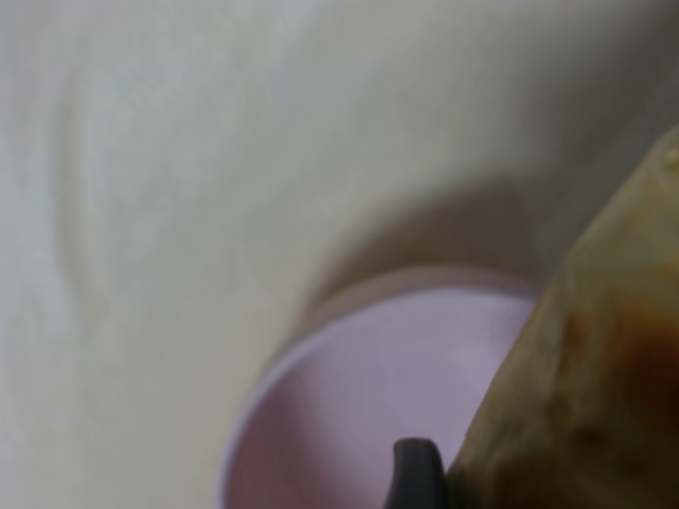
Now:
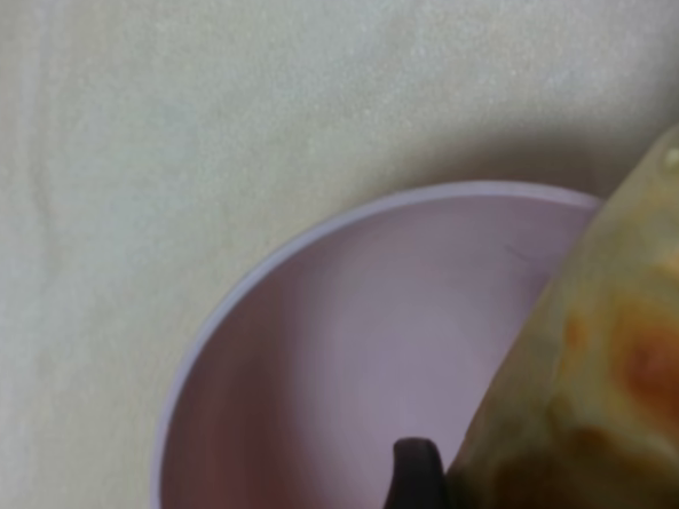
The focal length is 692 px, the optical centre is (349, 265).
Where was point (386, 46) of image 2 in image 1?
[374, 118]
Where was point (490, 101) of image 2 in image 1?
[460, 157]
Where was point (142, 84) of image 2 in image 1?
[171, 158]
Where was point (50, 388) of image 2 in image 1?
[115, 398]
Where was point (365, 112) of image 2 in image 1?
[360, 171]
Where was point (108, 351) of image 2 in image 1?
[160, 367]
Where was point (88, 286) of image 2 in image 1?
[139, 318]
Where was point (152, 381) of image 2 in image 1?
[199, 386]
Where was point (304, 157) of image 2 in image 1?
[311, 208]
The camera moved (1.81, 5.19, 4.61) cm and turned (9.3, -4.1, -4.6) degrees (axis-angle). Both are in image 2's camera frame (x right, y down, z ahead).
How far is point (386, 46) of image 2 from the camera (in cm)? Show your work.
Same point in image 1: (374, 118)
Lens distortion: small
With the camera's turn undone = (374, 118) rotated by (-9.3, 4.1, 4.6) degrees = (430, 236)
Disparity in y = 236 - 46 = 190 px
Pixels from centre = 236 - 265 = -29 px
Depth = (focal length * move down - pixels from centre * move ahead) / disparity = (692 * 5.19 - (-29) * 4.61) / 190 = (3591.48 - (-133.69)) / 190 = 3725.17 / 190 = 19.6 cm
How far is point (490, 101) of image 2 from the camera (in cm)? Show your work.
Same point in image 1: (460, 157)
Lens distortion: small
With the camera's turn undone = (460, 157) rotated by (-9.3, 4.1, 4.6) degrees = (514, 281)
Disparity in y = 281 - 101 = 180 px
Pixels from centre = 281 - 265 = 16 px
Depth = (focal length * move down - pixels from centre * move ahead) / disparity = (692 * 5.19 - 16 * 4.61) / 180 = (3591.48 - 73.76) / 180 = 3517.72 / 180 = 19.5 cm
